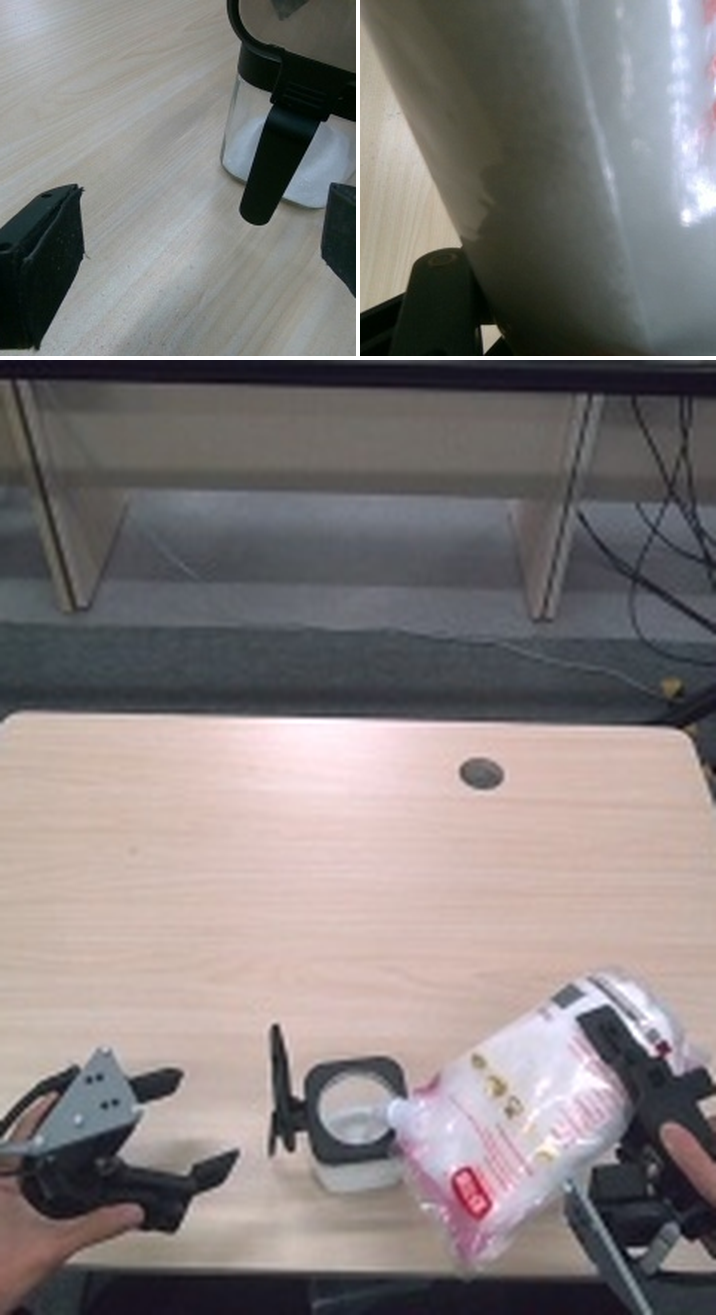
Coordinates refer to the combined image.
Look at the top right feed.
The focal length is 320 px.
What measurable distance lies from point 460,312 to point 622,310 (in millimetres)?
30

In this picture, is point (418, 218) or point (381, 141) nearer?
point (381, 141)

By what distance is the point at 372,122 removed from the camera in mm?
215

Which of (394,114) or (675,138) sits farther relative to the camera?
(394,114)

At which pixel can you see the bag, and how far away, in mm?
(601,184), 50 mm

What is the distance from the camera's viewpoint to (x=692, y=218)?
53 millimetres

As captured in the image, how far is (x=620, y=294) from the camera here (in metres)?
0.06

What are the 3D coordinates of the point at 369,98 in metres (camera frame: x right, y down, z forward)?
(-0.100, -0.048, 0.210)

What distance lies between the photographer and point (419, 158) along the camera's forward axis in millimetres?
264

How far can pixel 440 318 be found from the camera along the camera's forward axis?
63 millimetres

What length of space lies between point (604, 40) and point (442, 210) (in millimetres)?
282

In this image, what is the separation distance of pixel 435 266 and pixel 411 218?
0.656ft

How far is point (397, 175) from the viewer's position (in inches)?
9.59

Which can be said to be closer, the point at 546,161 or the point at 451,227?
the point at 546,161

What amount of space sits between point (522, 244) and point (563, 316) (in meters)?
0.02

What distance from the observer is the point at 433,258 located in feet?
0.27

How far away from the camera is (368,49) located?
203 mm

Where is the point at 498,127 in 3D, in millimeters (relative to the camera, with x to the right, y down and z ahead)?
(-6, -8, 50)
